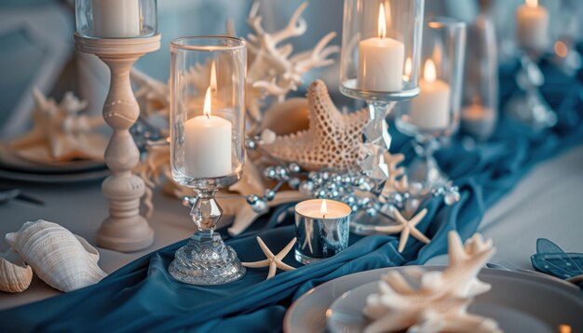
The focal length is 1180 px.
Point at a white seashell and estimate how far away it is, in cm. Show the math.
Location: (57, 255)
Edges: (7, 233), (100, 280)
Apparent size = √((100 - 7)² + (280 - 233)²) = 104 px
True size ≈ 10.0 cm
Depth = focal length × true size / apparent size = 1180 × 10.0 / 104 = 113.5 cm
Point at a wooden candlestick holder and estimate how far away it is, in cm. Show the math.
Location: (121, 143)
Edges: (117, 39), (127, 251)
Apparent size = √((127 - 117)² + (251 - 39)²) = 212 px
True size ≈ 22.7 cm
Depth = focal length × true size / apparent size = 1180 × 22.7 / 212 = 126.3 cm
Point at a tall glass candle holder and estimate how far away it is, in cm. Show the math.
Location: (208, 146)
Edges: (206, 284), (208, 36)
Apparent size = √((208 - 206)² + (284 - 36)²) = 248 px
True size ≈ 24.5 cm
Depth = focal length × true size / apparent size = 1180 × 24.5 / 248 = 116.6 cm
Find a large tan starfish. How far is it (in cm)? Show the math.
Location: (324, 135)
Edges: (275, 156), (368, 116)
Apparent size = √((368 - 275)² + (156 - 116)²) = 101 px
True size ≈ 11.5 cm
Depth = focal length × true size / apparent size = 1180 × 11.5 / 101 = 134.4 cm
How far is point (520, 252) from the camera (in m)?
1.284
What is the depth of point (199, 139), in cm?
115.1
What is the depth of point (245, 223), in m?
1.312
